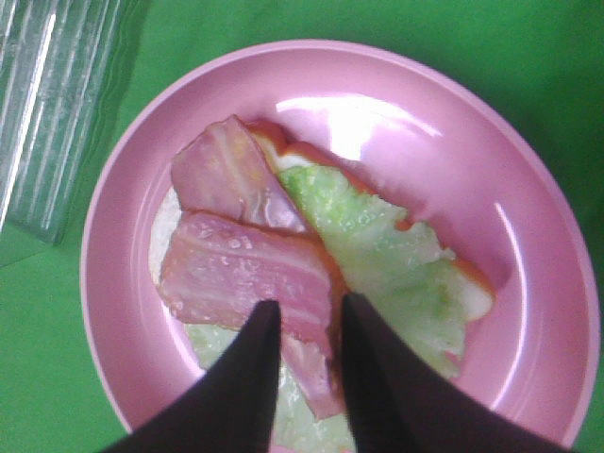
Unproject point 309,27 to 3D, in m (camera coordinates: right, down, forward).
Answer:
(0.003, -0.079, 0.207)

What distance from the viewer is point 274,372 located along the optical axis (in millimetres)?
103

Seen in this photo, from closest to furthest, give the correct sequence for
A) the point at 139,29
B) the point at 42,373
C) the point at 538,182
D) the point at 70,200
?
the point at 538,182 < the point at 139,29 < the point at 70,200 < the point at 42,373

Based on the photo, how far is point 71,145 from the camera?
0.25 m

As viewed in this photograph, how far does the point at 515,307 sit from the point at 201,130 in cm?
14.9

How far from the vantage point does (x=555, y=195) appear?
15.7cm

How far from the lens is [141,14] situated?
231 mm

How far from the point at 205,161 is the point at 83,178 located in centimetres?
9.5

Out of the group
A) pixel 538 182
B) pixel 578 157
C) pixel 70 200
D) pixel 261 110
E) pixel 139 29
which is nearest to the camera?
pixel 538 182

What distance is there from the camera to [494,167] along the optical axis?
0.567 feet

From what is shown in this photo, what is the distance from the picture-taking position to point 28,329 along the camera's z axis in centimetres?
27.7

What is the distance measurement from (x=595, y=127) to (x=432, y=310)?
3.59 inches

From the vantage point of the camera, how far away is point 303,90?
0.20 metres

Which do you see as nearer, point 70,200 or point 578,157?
point 578,157

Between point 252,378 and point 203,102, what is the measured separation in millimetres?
147

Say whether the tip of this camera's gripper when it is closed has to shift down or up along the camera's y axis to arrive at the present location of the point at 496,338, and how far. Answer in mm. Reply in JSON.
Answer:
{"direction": "down", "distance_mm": 20}

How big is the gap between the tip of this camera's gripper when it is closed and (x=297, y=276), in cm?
6.3

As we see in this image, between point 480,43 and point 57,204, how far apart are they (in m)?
0.22

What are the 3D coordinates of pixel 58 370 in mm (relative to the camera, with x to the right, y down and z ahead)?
(-140, 92, 274)

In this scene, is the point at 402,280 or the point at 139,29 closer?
the point at 402,280

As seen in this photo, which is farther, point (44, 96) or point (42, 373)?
point (42, 373)

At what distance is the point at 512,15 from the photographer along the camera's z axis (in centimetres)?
18.2

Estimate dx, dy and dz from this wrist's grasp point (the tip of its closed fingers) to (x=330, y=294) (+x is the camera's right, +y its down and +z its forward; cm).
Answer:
(1.1, 0.1, 5.8)

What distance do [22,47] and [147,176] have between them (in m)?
0.11

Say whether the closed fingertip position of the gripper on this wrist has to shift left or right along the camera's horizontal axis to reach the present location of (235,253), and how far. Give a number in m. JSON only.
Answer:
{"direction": "left", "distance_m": 0.027}

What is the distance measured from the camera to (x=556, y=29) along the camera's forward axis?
178 mm

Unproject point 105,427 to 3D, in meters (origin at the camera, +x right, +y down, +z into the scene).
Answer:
(-0.111, 0.123, 0.269)
